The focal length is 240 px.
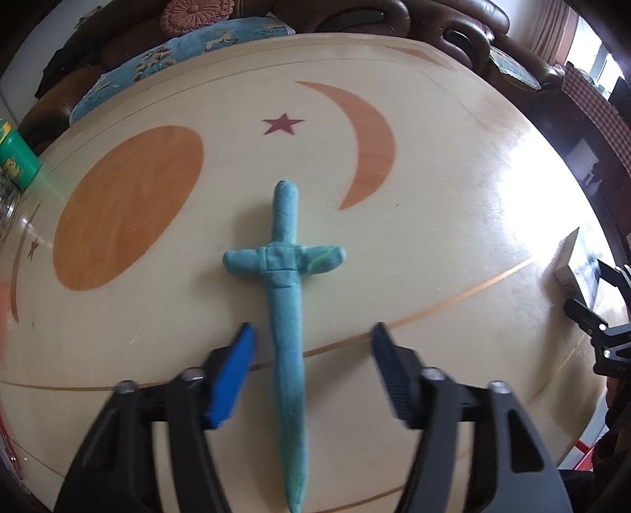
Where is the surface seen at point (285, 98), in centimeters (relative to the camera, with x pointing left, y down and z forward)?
(3.0, -18.0, 21.5)

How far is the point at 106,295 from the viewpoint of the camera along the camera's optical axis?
0.13 metres

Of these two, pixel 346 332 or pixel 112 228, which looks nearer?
pixel 346 332

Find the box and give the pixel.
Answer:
(571,268)

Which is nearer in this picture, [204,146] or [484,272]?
[484,272]

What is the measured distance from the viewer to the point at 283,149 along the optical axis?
0.18m

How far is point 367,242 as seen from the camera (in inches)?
5.87

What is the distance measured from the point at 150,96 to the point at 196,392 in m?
0.43

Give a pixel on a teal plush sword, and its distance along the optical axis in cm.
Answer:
(284, 299), 12.1 cm

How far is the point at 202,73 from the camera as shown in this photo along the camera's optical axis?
0.26 metres

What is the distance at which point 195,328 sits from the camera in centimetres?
12.8

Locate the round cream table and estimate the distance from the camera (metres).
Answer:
[453,220], 0.157 metres

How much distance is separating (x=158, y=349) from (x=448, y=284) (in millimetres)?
188

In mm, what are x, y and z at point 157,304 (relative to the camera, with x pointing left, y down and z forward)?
(101, 25, 133)

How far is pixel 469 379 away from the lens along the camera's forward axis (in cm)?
11.5

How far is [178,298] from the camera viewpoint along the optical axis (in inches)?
5.30

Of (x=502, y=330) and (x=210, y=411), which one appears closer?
(x=210, y=411)

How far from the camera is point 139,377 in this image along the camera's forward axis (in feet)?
0.37

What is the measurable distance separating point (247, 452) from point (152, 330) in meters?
0.09

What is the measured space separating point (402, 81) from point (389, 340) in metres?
0.33
